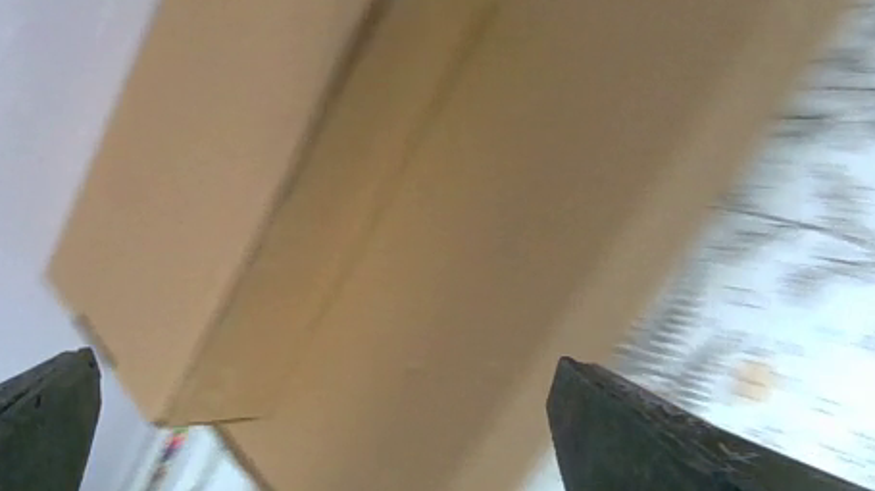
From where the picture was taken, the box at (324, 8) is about 9.4 in away.
